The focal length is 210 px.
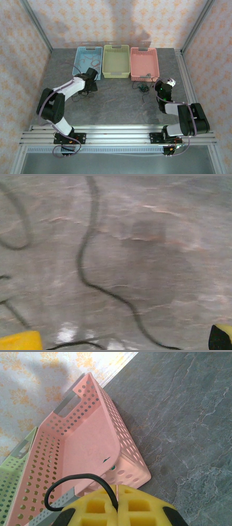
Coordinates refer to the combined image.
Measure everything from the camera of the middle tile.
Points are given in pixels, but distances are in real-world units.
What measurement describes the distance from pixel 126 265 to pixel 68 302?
1.87 inches

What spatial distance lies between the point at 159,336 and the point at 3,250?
12.3 cm

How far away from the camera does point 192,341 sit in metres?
0.14

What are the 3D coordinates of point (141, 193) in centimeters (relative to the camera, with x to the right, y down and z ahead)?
(1.6, -4.4, 13.0)

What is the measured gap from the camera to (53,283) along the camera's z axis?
0.473ft

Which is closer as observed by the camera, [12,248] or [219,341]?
[219,341]

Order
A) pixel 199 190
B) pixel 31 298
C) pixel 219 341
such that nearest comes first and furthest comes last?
pixel 219 341
pixel 199 190
pixel 31 298

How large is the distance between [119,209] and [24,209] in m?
0.07

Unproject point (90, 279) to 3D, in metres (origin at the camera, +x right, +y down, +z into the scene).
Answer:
(-0.017, 0.011, 0.140)

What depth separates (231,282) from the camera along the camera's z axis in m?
0.13

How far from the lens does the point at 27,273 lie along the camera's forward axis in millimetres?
146

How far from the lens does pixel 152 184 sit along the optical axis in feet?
0.42

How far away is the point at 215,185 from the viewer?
12.4 centimetres

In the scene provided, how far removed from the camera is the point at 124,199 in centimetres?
13.1

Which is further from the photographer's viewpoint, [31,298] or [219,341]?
[31,298]

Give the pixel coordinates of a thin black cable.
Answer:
[84,245]

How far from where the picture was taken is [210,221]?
0.416 feet
